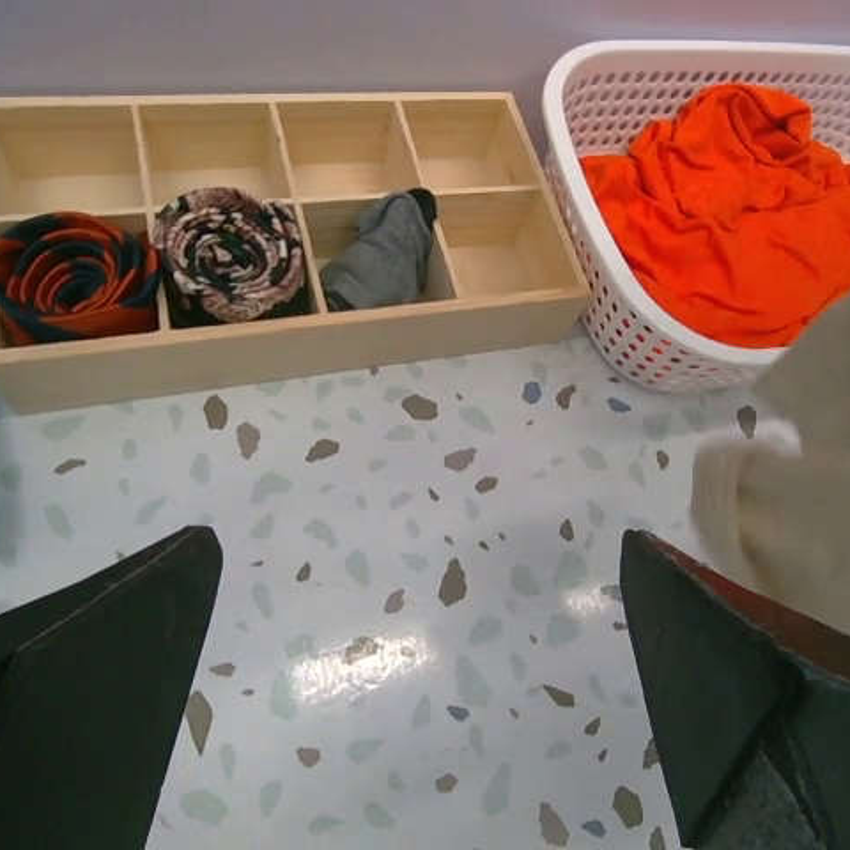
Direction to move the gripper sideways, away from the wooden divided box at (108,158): right.
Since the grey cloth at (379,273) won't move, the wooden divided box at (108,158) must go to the right in the image to meet it.
